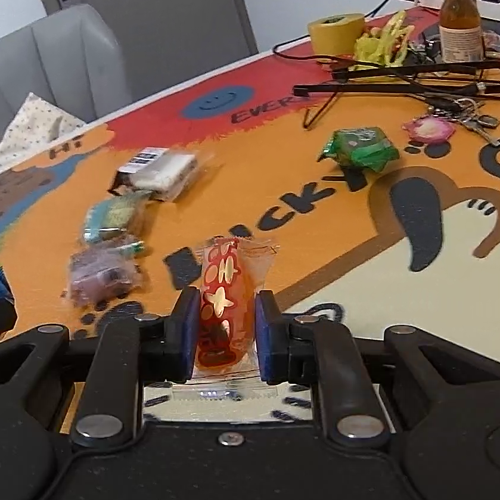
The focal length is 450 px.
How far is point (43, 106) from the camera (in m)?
1.08
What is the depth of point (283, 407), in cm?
19.9
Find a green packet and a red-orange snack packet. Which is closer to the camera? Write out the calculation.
Green packet: at (362, 146), depth ≈ 31.6 cm
Red-orange snack packet: at (223, 293), depth ≈ 13.4 cm
Comparison: 13.4 < 31.6
Closer: red-orange snack packet
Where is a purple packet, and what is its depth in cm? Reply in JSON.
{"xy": [99, 278], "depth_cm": 29.1}
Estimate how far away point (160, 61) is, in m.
2.03
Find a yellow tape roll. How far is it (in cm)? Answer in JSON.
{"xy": [335, 30], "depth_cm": 53.9}
